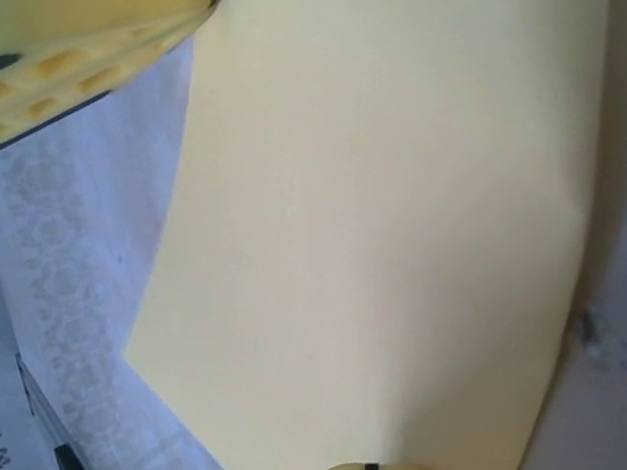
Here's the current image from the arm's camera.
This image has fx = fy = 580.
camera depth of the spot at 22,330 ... 0.526 m
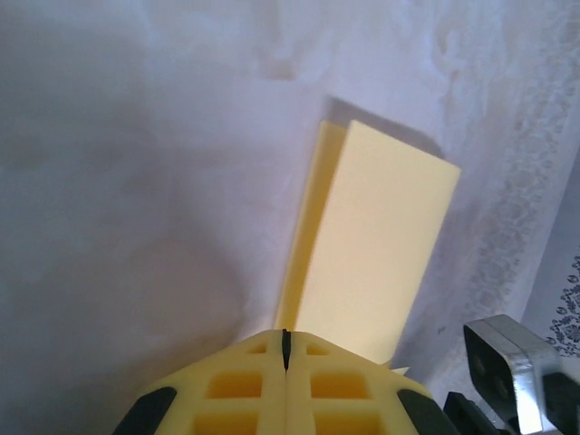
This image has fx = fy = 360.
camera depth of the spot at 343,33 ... 0.095 m
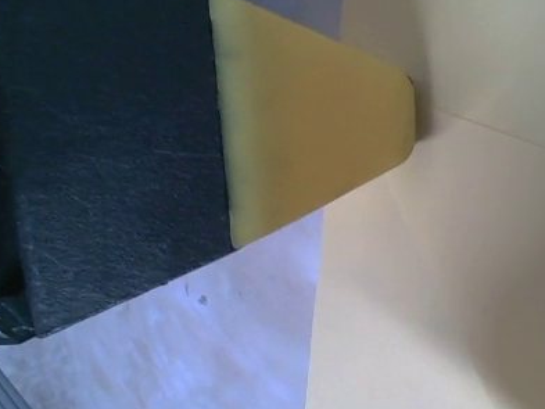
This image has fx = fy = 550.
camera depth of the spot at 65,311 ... 0.082 m
